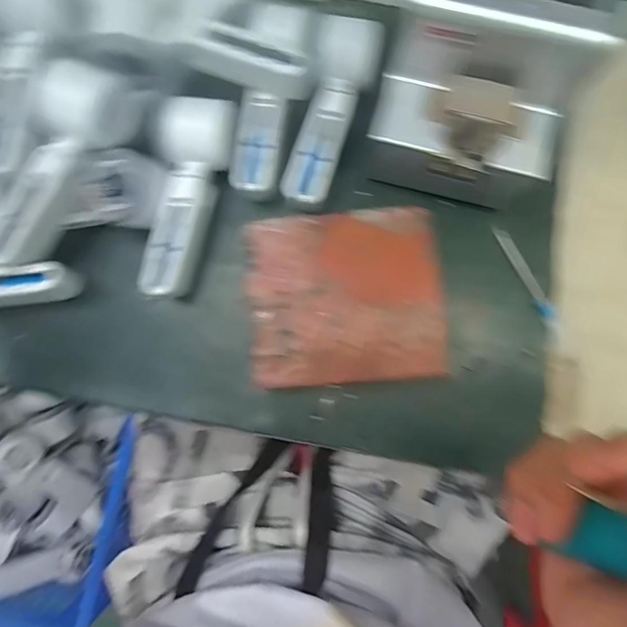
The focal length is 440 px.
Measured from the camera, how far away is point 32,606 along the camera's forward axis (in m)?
0.715

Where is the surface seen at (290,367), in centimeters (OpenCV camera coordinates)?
(-1.7, 3.9, 33.3)

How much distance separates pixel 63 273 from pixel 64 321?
6.2 cm

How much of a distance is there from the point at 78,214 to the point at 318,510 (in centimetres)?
37.3

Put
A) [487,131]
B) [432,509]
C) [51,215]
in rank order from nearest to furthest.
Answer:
1. [487,131]
2. [51,215]
3. [432,509]

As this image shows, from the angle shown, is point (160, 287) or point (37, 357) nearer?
point (160, 287)

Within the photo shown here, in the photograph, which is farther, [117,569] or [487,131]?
[117,569]

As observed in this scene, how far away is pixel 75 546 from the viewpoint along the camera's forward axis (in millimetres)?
769

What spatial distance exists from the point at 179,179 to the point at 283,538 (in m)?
0.362

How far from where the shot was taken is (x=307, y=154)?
1.141ft

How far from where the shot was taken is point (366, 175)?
40.2cm

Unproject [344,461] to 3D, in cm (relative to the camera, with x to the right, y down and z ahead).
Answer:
(3.7, 17.4, 55.0)

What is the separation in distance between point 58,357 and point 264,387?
0.719 feet

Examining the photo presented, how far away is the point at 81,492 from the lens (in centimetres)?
77.7

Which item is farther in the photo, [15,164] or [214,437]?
[214,437]

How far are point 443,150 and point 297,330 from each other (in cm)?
17.1

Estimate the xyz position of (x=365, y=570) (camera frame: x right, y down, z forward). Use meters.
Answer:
(0.049, 0.235, 0.437)

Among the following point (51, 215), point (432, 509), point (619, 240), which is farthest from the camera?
point (432, 509)

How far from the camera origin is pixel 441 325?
0.333 m

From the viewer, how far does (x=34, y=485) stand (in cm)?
71.3

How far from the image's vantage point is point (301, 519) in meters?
0.474

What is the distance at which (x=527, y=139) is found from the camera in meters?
0.300

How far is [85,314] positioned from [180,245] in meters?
0.131
